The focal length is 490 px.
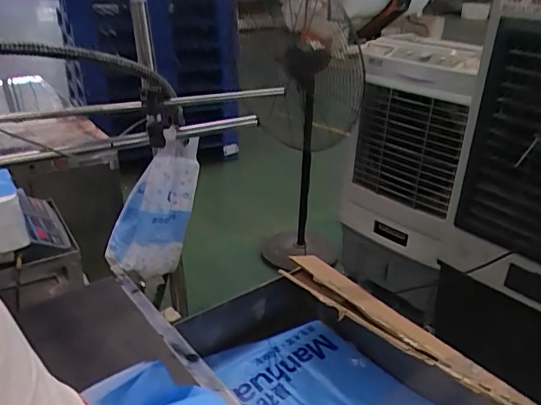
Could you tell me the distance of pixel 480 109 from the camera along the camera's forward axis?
6.648ft

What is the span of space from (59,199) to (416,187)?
1.415m

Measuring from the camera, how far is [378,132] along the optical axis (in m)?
2.259

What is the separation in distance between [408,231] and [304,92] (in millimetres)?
752

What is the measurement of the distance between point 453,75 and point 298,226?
114.8cm

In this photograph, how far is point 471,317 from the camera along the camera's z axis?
71.35 inches

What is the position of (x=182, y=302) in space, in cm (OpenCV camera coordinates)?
(-22.1, 25.3, 123.9)

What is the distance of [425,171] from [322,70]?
72.0 cm

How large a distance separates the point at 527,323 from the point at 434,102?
0.943 metres

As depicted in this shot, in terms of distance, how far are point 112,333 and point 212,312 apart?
188 millimetres

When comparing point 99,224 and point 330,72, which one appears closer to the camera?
point 99,224

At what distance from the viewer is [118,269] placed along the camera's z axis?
1026 mm

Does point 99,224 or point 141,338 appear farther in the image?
point 99,224

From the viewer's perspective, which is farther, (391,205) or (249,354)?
(391,205)

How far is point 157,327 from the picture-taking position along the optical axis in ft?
2.839

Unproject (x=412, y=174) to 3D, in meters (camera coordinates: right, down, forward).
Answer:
(0.604, -0.120, 2.096)

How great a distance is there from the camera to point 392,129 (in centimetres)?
215.9

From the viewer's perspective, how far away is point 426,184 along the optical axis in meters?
2.072

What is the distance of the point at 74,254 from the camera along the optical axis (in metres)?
1.289

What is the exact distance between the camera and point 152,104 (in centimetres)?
89.6

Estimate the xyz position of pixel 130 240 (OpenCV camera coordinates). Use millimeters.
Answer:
(-287, 78, 1011)

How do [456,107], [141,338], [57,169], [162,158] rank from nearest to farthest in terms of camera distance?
[141,338] < [162,158] < [57,169] < [456,107]

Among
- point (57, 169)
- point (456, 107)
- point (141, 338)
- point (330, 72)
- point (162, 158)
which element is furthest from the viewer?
point (330, 72)
